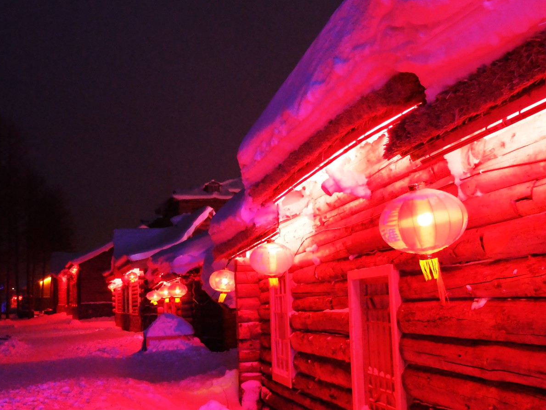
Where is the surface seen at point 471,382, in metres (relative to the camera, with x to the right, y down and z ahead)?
(1.39, 1.26, 3.64)

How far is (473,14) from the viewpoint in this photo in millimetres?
3047

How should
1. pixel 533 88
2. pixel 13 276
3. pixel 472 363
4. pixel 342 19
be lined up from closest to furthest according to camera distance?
pixel 533 88
pixel 472 363
pixel 342 19
pixel 13 276

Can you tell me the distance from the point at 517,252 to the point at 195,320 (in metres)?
17.2

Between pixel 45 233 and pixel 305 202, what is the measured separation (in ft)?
152

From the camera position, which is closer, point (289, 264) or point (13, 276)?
point (289, 264)

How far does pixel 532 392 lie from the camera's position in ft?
10.4

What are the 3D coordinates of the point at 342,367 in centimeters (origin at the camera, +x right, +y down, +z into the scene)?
(77, 183, 561)

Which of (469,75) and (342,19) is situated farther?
(342,19)

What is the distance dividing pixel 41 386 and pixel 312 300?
6.39 meters

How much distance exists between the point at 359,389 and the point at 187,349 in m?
11.7

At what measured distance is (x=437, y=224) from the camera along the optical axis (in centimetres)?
353

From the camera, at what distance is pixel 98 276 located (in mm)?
36887

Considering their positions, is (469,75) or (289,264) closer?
(469,75)

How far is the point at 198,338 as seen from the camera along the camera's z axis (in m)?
17.4

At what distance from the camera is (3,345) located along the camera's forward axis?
57.8 ft

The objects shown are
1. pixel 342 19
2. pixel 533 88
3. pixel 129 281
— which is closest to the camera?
pixel 533 88

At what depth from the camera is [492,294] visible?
3519 mm

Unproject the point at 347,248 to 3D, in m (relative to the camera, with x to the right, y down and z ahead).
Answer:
(0.80, 0.49, 5.61)

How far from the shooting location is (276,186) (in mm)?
6176

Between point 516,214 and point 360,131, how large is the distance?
1390mm

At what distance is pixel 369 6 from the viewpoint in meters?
3.87

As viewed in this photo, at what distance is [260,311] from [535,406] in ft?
20.6
